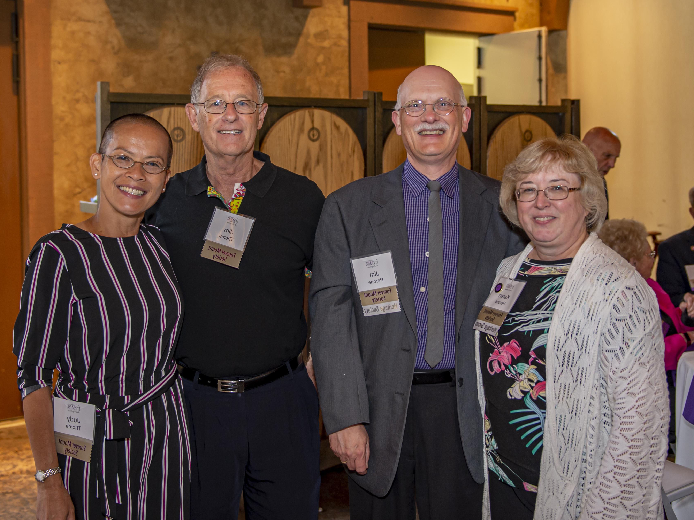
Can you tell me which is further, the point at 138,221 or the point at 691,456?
the point at 691,456

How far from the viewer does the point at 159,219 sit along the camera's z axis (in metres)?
2.04

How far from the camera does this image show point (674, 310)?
3.58 meters

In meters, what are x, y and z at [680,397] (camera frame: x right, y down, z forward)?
(1.52, 0.63, 2.80)

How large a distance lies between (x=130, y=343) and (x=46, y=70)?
11.8 ft

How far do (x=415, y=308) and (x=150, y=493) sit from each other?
91cm

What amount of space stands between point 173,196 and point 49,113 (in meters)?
3.01

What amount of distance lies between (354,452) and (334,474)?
6.42ft

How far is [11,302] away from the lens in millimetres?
4542

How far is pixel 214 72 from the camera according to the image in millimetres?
1998

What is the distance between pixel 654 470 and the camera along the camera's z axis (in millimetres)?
1498

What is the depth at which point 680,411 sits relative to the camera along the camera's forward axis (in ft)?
9.07

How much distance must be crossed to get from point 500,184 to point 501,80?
469 cm

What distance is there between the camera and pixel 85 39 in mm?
4575

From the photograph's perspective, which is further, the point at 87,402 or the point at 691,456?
the point at 691,456

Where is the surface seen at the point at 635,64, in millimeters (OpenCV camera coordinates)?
(2707, -1829, 5737)

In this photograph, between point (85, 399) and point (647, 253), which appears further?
point (647, 253)

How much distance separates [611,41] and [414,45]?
76.0 inches

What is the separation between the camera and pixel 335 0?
218 inches

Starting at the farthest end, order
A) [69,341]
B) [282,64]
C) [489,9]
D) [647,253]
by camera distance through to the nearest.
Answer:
[489,9], [282,64], [647,253], [69,341]

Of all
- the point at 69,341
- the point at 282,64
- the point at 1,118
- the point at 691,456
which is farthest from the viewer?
the point at 282,64

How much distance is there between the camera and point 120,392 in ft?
5.37

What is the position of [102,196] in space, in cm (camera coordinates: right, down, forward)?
(-71, -19, 178)
